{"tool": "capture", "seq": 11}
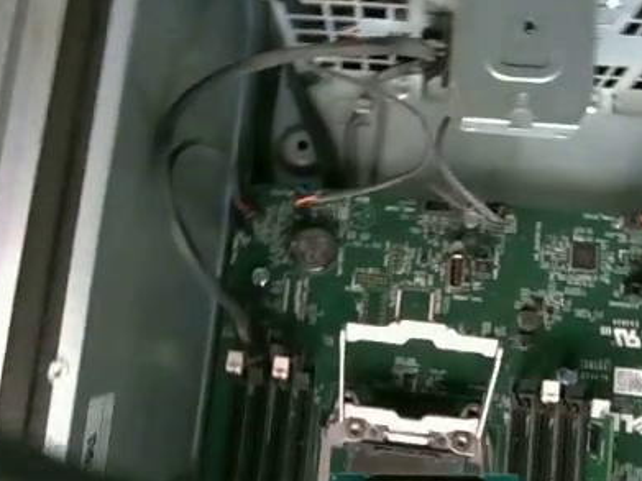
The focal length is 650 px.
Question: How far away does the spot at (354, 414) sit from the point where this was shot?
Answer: 282 mm

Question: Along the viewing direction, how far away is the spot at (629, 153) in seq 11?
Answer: 312 mm

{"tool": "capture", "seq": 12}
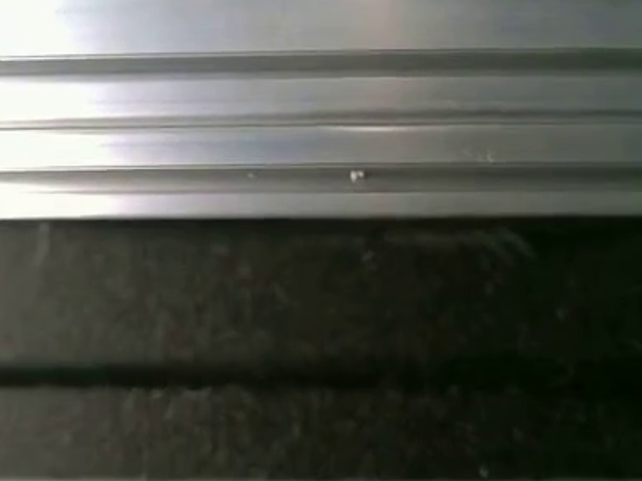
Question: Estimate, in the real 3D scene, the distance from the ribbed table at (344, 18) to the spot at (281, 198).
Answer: 66 mm

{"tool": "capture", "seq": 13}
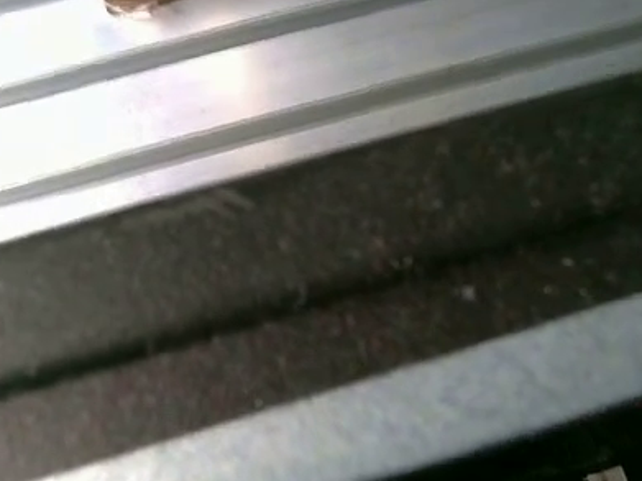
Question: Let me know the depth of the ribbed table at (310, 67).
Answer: 238 mm

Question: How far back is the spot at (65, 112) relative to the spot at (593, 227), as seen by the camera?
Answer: 199 mm

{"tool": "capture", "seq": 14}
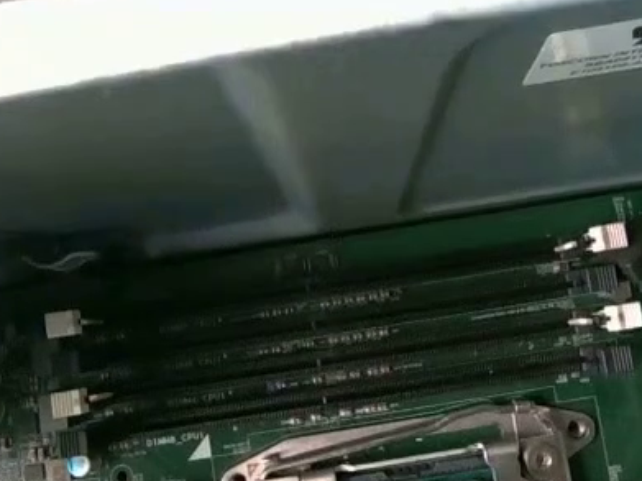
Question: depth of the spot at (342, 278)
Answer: 183 mm

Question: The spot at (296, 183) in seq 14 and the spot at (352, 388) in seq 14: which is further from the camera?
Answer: the spot at (352, 388) in seq 14

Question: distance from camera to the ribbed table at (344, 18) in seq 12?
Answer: 226 mm

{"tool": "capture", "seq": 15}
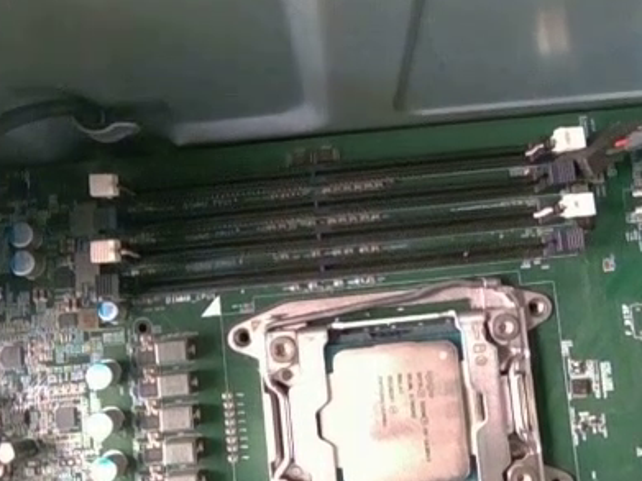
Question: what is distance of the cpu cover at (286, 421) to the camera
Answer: 199 mm

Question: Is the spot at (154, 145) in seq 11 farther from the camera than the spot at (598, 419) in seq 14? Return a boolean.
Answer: true

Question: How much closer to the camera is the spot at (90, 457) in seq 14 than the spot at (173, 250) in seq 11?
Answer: 66 mm

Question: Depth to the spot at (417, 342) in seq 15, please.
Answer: 197 mm

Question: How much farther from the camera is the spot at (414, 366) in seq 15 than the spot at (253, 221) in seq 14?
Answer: 27 mm

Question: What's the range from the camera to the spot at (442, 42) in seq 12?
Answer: 223 mm

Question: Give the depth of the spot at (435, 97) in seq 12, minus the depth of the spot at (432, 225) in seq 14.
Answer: 36 mm

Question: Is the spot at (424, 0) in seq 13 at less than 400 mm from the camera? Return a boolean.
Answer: true

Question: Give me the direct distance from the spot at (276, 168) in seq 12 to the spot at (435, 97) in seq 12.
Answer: 59 mm

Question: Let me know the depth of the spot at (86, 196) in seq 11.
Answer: 162 mm

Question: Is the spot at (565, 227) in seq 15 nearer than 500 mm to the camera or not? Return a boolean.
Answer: true

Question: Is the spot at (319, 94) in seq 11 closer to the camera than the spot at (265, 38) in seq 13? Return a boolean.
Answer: false

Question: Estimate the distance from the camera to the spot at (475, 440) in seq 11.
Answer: 278 mm

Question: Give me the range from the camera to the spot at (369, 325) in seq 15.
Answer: 201 mm

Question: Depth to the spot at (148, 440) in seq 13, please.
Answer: 35 mm

